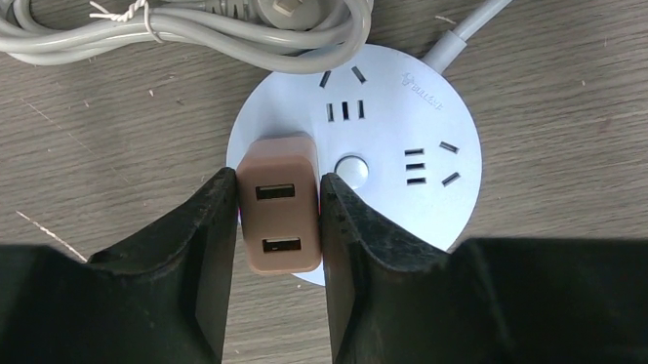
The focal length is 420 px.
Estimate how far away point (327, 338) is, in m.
0.23
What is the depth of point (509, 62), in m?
0.19
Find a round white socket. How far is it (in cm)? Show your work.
Position in the image: (380, 110)
Edge pixels: (258, 86), (481, 173)
Span in the image = √((481 − 258)² + (173 − 86)²) = 239 px
Physical span ≈ 9.9 cm
Distance = focal length × physical span / span in the image = 420 × 9.9 / 239 = 17.4 cm
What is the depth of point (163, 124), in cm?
21.1
